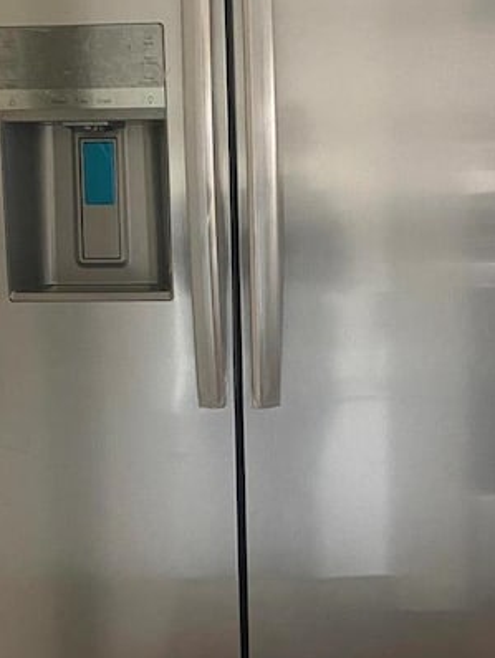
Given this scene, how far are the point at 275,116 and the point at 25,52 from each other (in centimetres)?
38

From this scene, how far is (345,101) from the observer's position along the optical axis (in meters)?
1.58

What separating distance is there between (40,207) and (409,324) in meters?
0.61

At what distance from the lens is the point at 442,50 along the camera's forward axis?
62.1 inches

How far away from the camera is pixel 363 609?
1721 millimetres

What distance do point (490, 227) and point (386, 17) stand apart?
346 mm

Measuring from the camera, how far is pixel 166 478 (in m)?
1.69

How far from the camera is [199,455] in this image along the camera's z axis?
168 cm

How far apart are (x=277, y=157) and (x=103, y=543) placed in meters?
0.66

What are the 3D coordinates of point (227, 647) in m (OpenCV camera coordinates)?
(-0.03, 0.50, 1.73)

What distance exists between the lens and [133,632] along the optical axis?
5.69ft

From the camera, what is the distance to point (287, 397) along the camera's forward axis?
1661 mm

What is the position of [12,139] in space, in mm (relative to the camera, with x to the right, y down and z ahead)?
(-357, -289, 1654)

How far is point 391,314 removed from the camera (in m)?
1.64

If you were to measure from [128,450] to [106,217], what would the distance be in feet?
1.20

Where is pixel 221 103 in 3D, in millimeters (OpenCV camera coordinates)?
(-38, -326, 1563)

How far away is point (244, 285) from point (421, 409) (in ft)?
1.10

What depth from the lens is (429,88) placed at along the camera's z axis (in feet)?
5.20
